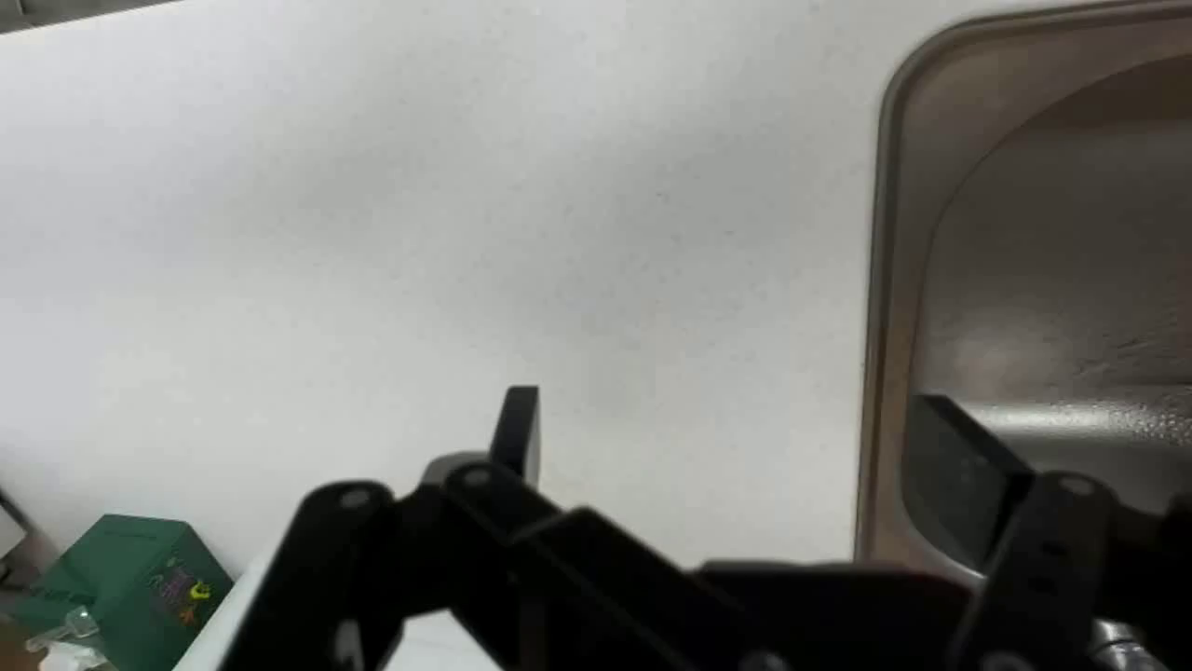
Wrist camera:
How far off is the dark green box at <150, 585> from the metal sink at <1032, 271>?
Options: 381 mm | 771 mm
771 mm
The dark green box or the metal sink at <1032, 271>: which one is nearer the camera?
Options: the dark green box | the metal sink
the metal sink
